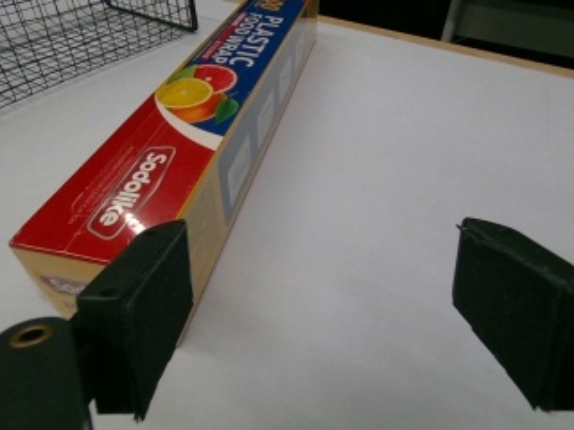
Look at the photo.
[INFO] closer one (the spot at pixel (208, 253), the spot at pixel (406, 117)): the spot at pixel (208, 253)
[INFO] farther object (the spot at pixel (223, 147) | the spot at pixel (345, 169)): the spot at pixel (345, 169)
[INFO] the spot at pixel (69, 119) depth (from camera): 28.6 centimetres
[INFO] the spot at pixel (221, 280) z distance from camera: 18.7 centimetres
[INFO] depth of the spot at pixel (232, 404): 14.8 centimetres
[INFO] true distance the spot at pixel (69, 119) to the spot at pixel (232, 404): 24.3 centimetres
